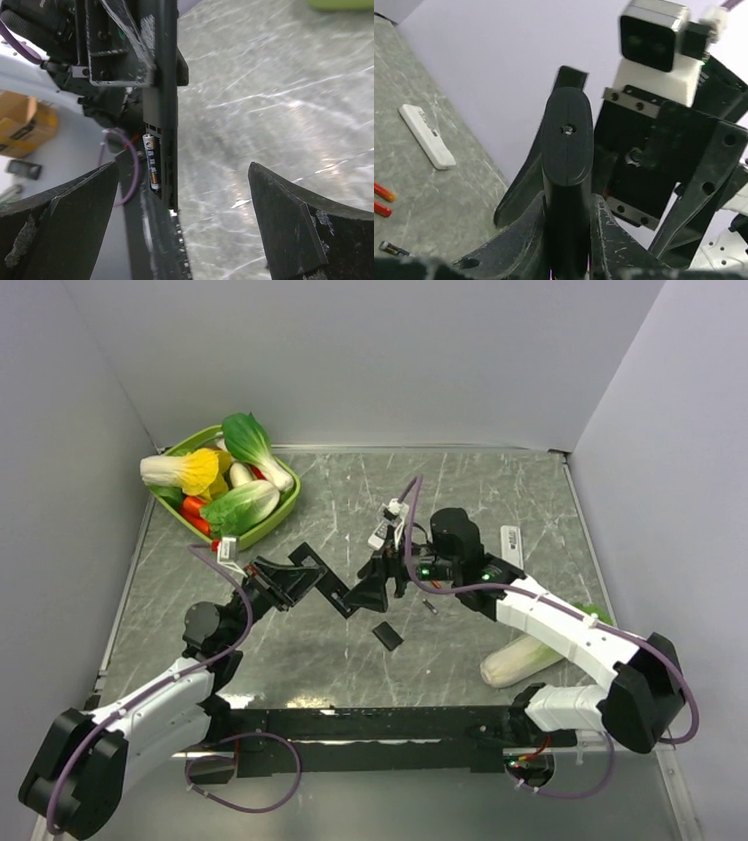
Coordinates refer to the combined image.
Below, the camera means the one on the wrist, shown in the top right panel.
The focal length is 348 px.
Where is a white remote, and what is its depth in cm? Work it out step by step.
Position in the image: (427, 136)
Edges: (407, 104), (448, 169)
Size in the image = sqrt((448 - 407)**2 + (169 - 104)**2) = 77 px
Actual size ~ 13.5 cm
Depth = focal length * actual size / size in the image = 348 * 13.5 / 77 = 61.0 cm
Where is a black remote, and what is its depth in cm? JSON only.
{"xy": [568, 152], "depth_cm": 9.5}
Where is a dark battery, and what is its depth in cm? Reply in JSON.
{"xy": [395, 248], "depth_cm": 39.8}
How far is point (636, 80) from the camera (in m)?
0.252
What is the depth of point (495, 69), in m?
0.825
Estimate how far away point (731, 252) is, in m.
0.519
